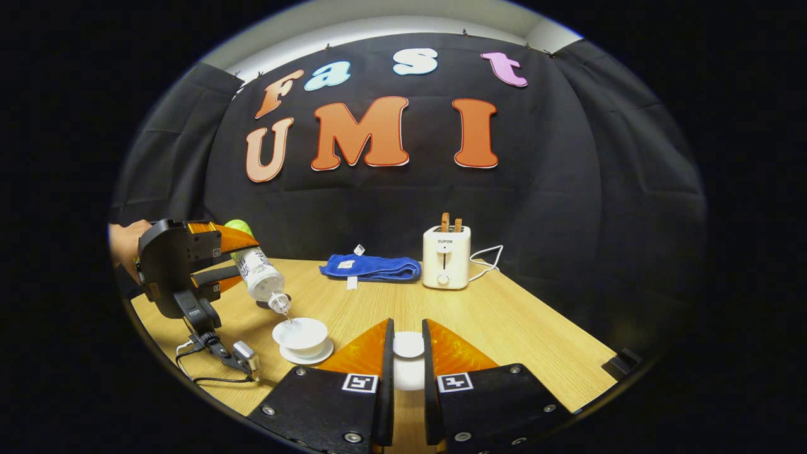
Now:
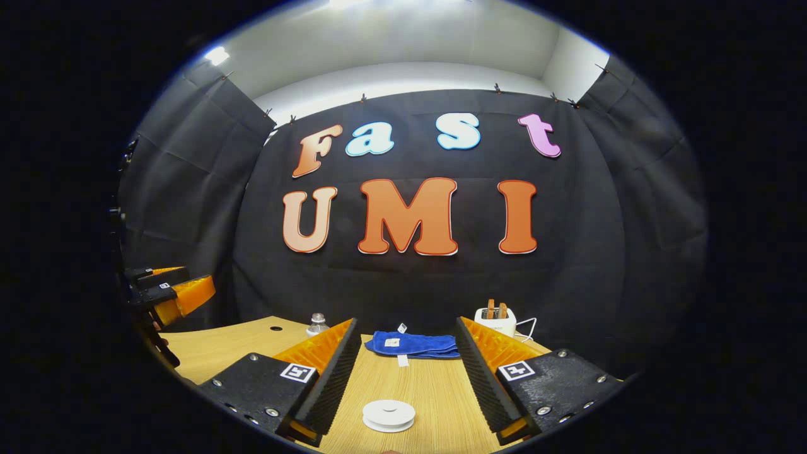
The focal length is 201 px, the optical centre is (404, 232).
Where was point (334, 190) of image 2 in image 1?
[291, 120]
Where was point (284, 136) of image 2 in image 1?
[250, 89]
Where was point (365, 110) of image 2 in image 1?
[327, 55]
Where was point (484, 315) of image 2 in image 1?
[437, 229]
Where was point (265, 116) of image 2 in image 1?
[234, 77]
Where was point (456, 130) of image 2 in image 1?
[413, 61]
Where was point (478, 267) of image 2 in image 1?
[432, 179]
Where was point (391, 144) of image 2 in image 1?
[347, 76]
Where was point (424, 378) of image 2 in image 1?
[368, 302]
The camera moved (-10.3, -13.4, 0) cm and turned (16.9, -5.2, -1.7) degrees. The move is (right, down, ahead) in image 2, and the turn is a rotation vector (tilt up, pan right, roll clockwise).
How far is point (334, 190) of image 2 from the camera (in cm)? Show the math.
In image 1: (291, 120)
Lens distortion: too large to triangulate
Depth by eye ≈ 78.8 cm
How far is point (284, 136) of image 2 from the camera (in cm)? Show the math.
In image 1: (250, 89)
Lens distortion: too large to triangulate
Depth by eye ≈ 96.3 cm
